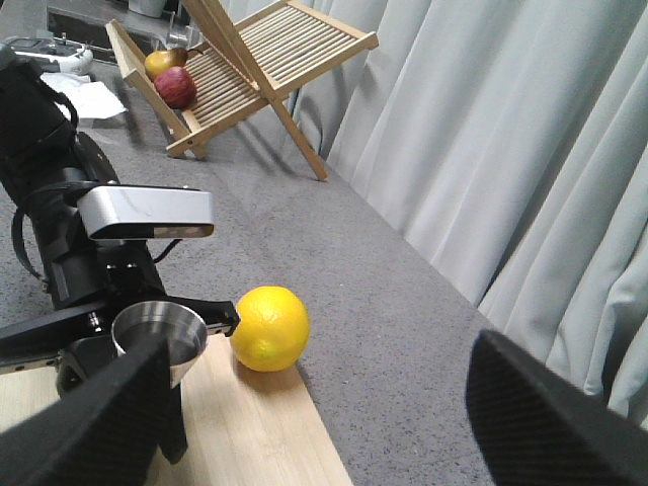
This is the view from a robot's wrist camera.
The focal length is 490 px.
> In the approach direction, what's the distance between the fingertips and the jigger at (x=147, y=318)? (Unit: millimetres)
138
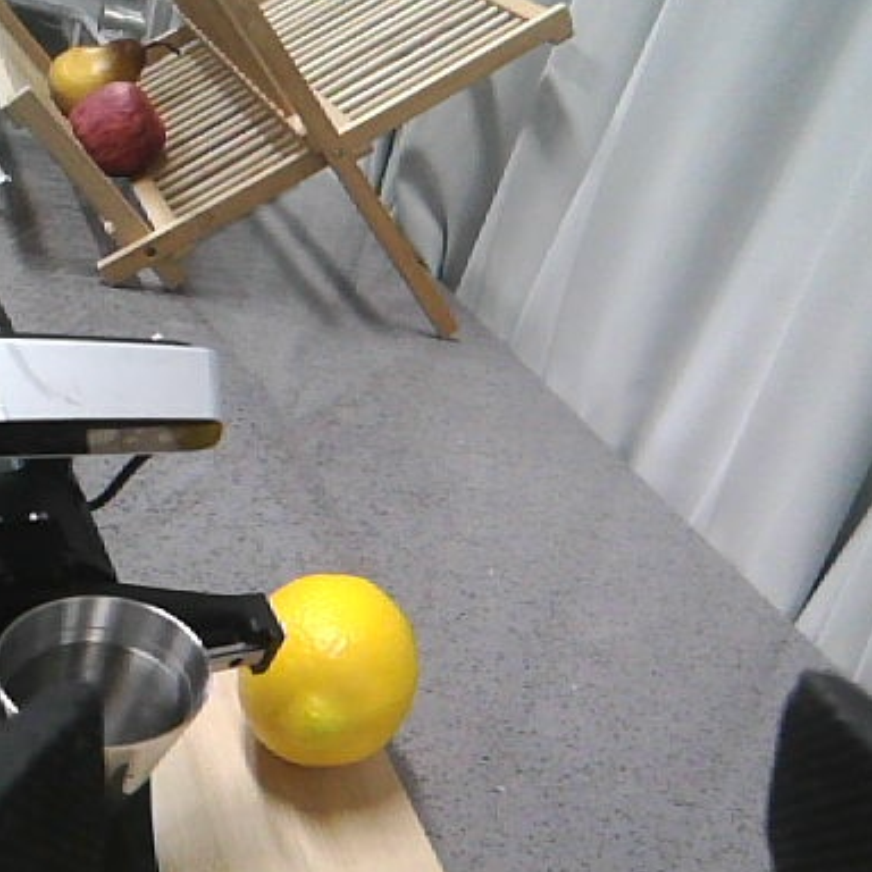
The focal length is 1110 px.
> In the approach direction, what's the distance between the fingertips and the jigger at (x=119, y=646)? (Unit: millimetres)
136
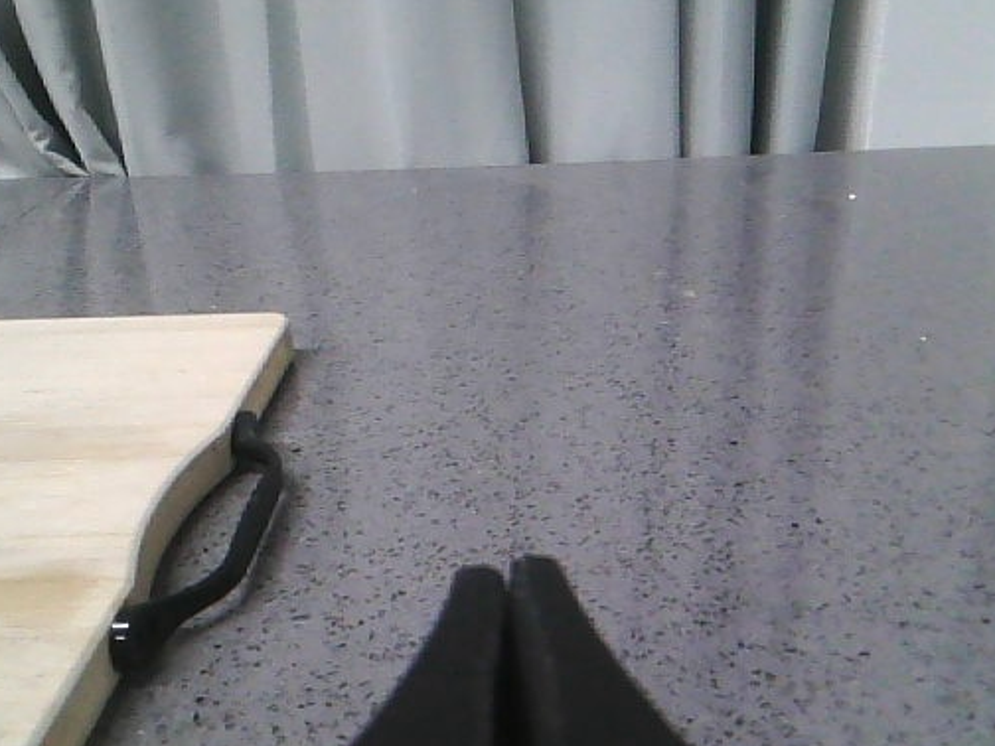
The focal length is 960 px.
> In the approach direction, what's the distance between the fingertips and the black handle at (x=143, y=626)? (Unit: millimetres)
96
